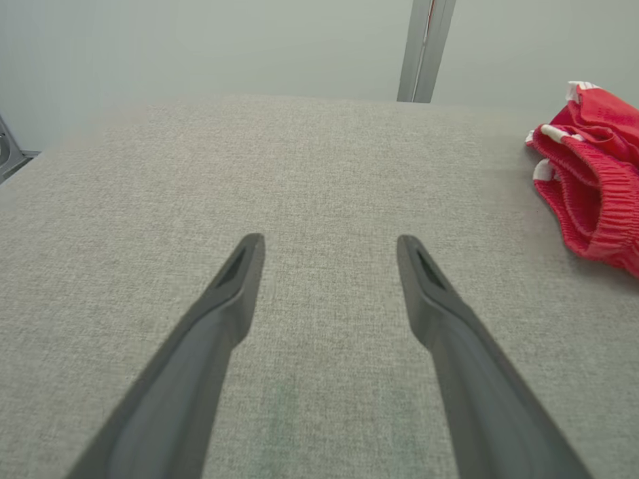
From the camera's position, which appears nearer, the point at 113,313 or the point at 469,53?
the point at 113,313

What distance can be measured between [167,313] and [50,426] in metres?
0.065

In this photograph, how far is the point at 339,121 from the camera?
33.4cm

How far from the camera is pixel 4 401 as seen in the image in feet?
0.472

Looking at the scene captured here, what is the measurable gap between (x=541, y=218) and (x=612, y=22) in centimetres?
62.7

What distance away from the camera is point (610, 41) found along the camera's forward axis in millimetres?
574

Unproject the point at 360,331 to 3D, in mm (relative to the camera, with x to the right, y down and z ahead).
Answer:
(21, 46, 167)

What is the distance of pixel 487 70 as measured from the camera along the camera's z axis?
632 mm

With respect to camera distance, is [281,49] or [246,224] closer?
[246,224]

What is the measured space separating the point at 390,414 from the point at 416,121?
11.30 inches

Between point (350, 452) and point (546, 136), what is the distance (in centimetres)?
24.0

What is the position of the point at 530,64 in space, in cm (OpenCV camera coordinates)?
(40.9, -34.0, 61.6)

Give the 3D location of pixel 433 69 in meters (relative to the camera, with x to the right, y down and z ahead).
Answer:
(0.228, -0.339, 0.642)

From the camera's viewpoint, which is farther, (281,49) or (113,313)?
(281,49)

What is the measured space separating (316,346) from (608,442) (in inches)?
5.17

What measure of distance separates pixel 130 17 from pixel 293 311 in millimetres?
743

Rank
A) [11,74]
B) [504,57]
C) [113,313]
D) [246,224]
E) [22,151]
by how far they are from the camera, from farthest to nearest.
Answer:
1. [22,151]
2. [11,74]
3. [504,57]
4. [246,224]
5. [113,313]

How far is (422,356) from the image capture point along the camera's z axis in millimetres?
159

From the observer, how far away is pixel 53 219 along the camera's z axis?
0.227 meters

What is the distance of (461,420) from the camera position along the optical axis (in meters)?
0.064

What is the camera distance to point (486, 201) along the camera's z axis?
0.236 m

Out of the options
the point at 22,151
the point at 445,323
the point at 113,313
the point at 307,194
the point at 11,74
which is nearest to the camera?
the point at 445,323

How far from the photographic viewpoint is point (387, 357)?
0.159 meters
